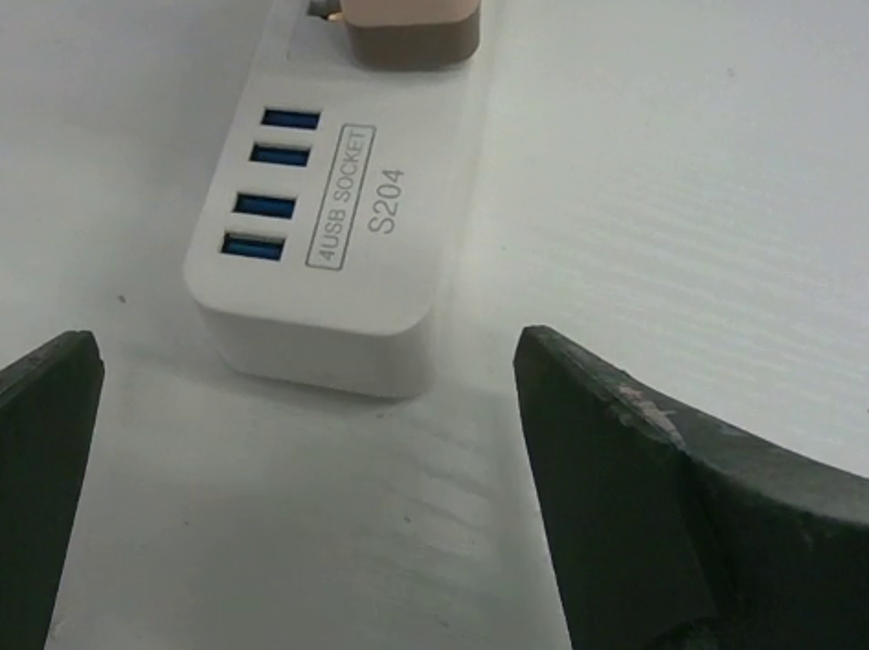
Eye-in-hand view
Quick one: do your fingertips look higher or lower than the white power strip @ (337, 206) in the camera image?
Lower.
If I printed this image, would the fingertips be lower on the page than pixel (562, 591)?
No.
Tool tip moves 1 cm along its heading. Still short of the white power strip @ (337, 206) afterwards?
Yes.
